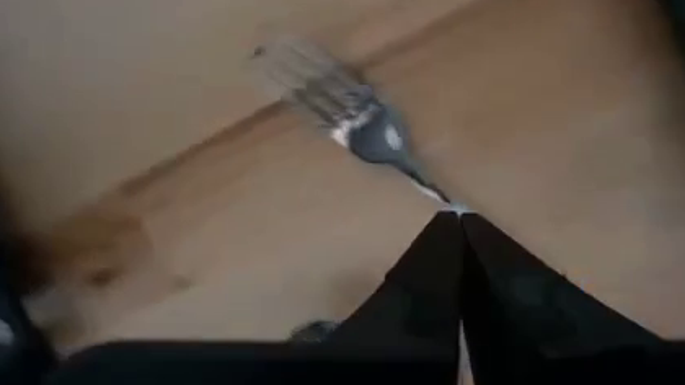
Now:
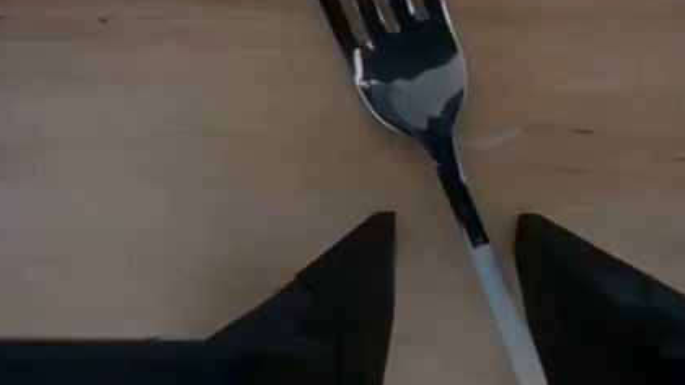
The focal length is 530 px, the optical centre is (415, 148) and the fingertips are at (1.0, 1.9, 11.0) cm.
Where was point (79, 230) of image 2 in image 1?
[250, 294]
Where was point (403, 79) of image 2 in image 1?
[366, 135]
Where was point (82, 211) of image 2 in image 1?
[247, 282]
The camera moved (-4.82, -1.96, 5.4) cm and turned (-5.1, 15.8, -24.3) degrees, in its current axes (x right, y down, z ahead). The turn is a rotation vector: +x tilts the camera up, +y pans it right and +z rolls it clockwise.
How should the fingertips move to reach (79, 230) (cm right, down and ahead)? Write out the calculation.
Match in image 1: (250, 294)
Lens distortion: small
Corrected for the turn = (250, 294) rotated by (5.1, -15.8, 24.3) degrees = (33, 139)
Parallax in y = 139 - 230 = -91 px
Pixels from centre = 139 - 148 = -9 px
Depth = (focal length × move down - pixels from centre × move ahead) / parallax = (530 × (-1.96) - (-9) × 5.4) / (-91) = (-1038.8 - (-48.6)) / (-91) = -990.2 / (-91) = 10.9 cm
Right of the camera = (x - centre x) × depth / focal length = (79 - 415) × 10.9 / 530 = -6.9 cm
Down from the camera = (y - centre y) × depth / focal length = (230 - 148) × 10.9 / 530 = 1.7 cm
From the fingertips = (right, down, depth) - fingertips = (-6.9, 1.7, 10.9) - (1.0, 1.9, 11.0) = (-7.9, -0.2, -0.1) cm
Between the fingers? no
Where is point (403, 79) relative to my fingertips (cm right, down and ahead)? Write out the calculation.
Match in image 1: (366, 135)
Lens distortion: small
Corrected for the turn = (366, 135) rotated by (5.1, -15.8, 24.3) degrees = (235, 34)
Parallax in x = 235 - 403 = -168 px
Pixels from centre = 235 - 415 = -180 px
Depth = (focal length × move right - pixels from centre × move ahead) / parallax = (530 × (-4.82) - (-180) × 5.4) / (-168) = (-2554.6 - (-972)) / (-168) = -1582.6 / (-168) = 9.4 cm
Right of the camera = (x - centre x) × depth / focal length = (403 - 415) × 9.4 / 530 = -0.2 cm
Down from the camera = (y - centre y) × depth / focal length = (79 - 148) × 9.4 / 530 = -1.2 cm
From the fingertips = (right, down, depth) - fingertips = (-0.2, -1.2, 9.4) - (1.0, 1.9, 11.0) = (-1.2, -3.1, -1.6) cm
Between the fingers? no
